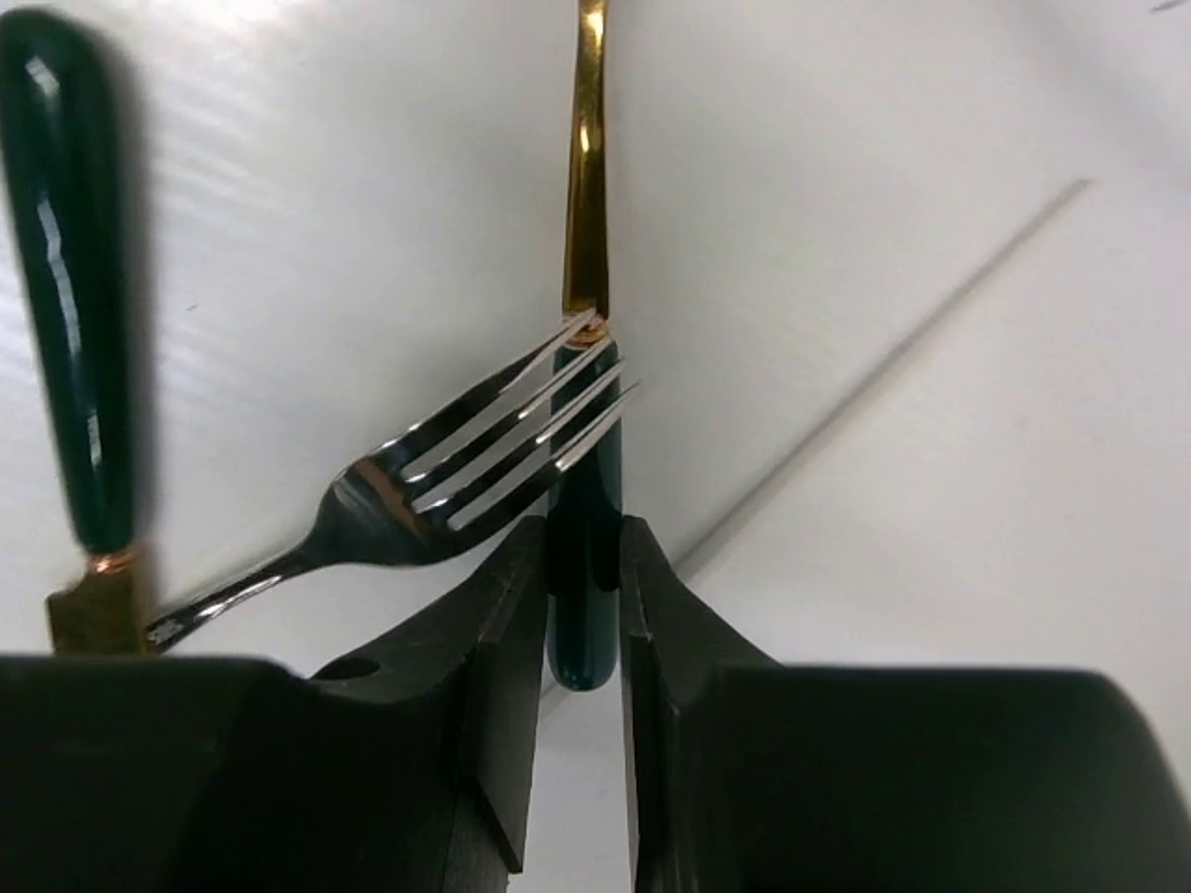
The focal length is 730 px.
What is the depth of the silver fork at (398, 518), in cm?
13.4
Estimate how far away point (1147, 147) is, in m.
0.15
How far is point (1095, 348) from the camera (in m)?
0.17
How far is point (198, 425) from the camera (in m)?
0.13
